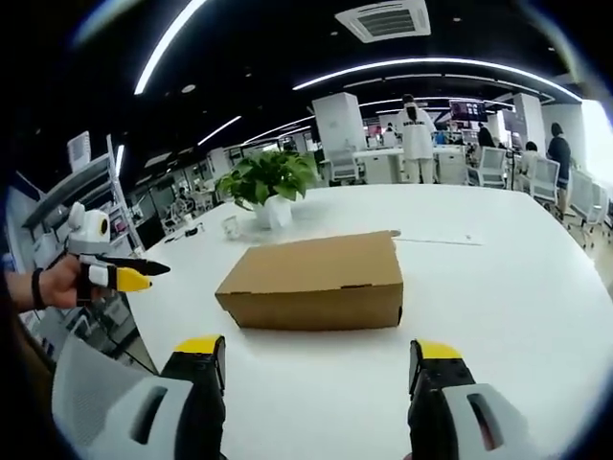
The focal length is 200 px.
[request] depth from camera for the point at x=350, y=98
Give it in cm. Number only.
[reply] 461.0
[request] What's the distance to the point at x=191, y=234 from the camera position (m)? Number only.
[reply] 1.081
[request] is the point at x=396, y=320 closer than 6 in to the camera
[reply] Nope
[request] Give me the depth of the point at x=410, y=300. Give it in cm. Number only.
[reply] 31.6
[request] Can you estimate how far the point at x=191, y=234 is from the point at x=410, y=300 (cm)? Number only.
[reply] 122.5
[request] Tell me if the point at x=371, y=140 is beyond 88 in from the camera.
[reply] Yep
